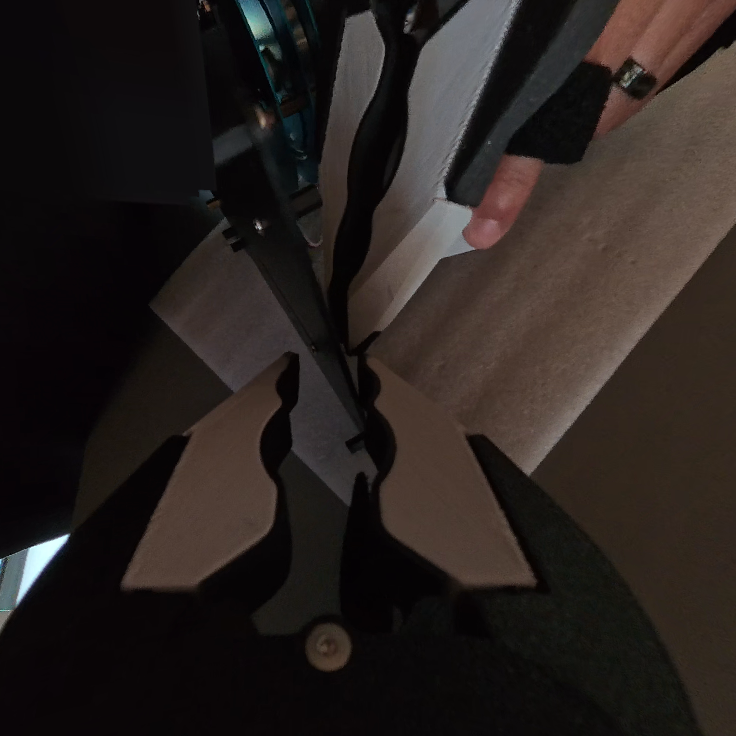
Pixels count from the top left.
Q: Let me know the depth of the spot at pixel column 453, row 219. [inches] Format: JSON
A: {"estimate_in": 4.6}
Q: From this vantage point, how far off is the spot at pixel column 637, row 283? [inches] Format: JSON
A: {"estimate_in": 6.3}
Q: What's the z-distance of the spot at pixel column 719, row 665 from the camera? [inches] Format: JSON
A: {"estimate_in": 4.0}
